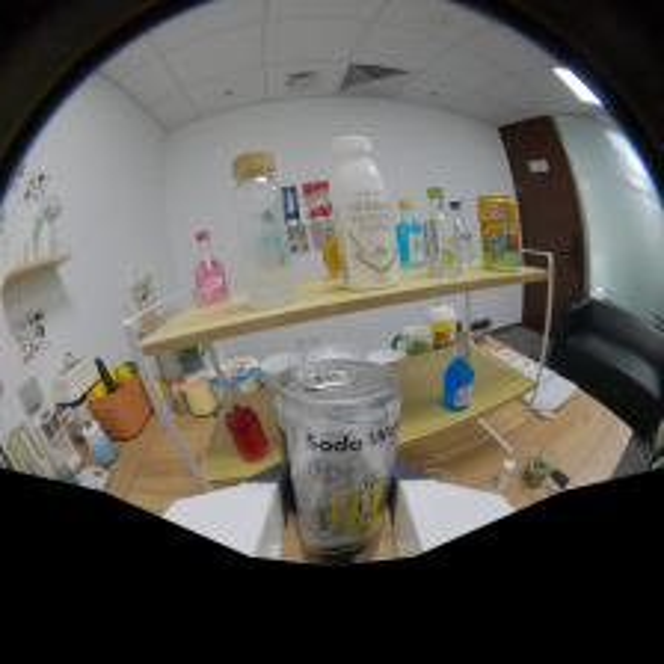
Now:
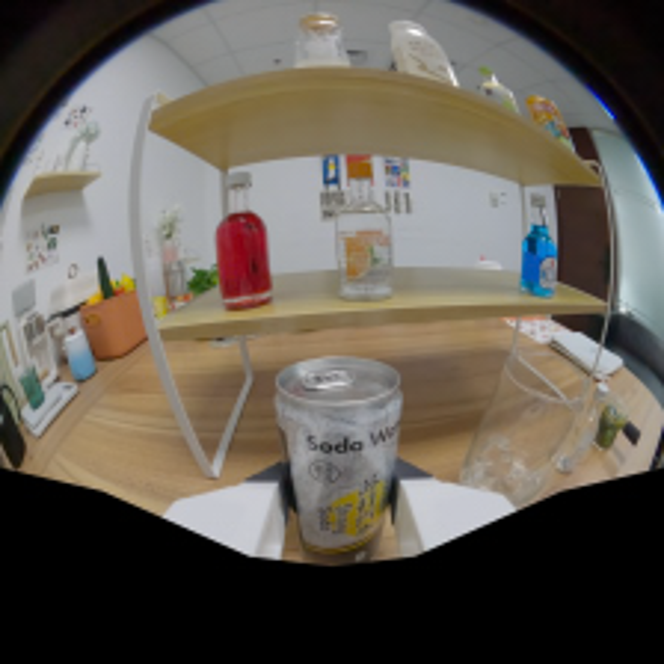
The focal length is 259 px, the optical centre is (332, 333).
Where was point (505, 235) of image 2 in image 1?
[467, 242]
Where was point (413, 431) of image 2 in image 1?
hidden
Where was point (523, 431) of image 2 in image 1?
hidden
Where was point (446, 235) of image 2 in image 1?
hidden
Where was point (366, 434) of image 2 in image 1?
moved
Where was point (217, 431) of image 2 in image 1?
hidden
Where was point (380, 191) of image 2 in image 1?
hidden
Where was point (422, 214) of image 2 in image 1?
hidden
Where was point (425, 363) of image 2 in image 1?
hidden
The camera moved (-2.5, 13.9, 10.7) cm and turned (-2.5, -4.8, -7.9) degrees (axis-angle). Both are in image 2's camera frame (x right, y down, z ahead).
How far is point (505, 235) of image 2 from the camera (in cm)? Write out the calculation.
Match in image 1: (467, 242)
Lens distortion: too large to triangulate
Estimated depth ≈ 186.5 cm
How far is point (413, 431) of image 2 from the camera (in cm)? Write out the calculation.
Match in image 1: hidden, so can't triangulate
Estimated depth ≈ 26.6 cm
